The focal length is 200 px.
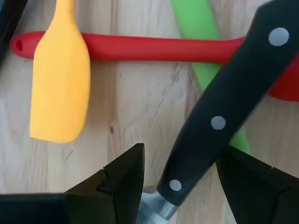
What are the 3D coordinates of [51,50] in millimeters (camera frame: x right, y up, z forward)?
(-51, 32, 108)

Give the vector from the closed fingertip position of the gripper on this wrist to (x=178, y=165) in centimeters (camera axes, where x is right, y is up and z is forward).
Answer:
(-0.3, -0.4, -1.8)

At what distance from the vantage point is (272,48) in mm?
64

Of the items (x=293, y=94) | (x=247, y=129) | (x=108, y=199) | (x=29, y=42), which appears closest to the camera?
(x=108, y=199)

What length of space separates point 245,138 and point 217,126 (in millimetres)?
33

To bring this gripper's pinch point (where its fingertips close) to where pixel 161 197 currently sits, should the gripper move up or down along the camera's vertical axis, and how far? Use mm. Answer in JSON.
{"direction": "down", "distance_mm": 23}

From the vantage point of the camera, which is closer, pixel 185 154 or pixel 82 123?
pixel 185 154

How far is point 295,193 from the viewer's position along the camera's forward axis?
0.053 m

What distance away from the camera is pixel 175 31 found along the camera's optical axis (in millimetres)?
105

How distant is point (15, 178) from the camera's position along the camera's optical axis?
0.154 metres

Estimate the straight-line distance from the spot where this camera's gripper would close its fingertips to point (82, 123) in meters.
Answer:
0.053

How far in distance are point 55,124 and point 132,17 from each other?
2.81 inches

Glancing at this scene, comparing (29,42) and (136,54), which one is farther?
(29,42)

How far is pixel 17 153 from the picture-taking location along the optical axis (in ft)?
0.491

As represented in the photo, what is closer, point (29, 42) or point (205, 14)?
point (205, 14)

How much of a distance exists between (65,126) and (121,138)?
0.107ft

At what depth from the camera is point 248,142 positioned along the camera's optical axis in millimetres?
101

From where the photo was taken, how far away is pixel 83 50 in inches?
4.12

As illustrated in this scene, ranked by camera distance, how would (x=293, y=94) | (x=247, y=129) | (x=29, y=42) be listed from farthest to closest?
(x=29, y=42), (x=247, y=129), (x=293, y=94)

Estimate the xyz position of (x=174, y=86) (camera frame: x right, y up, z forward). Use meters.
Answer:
(0.014, 0.014, 0.110)

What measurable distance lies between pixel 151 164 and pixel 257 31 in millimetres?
87

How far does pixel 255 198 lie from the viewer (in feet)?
0.218

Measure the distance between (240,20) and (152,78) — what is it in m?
0.053

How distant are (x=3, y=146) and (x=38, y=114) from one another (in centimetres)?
6.6

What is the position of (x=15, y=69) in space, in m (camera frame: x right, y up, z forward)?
(-0.090, 0.029, 0.139)

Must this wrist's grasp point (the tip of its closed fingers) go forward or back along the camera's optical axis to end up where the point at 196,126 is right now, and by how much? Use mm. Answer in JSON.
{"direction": "back", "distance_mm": 27}

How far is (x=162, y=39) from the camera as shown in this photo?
0.314ft
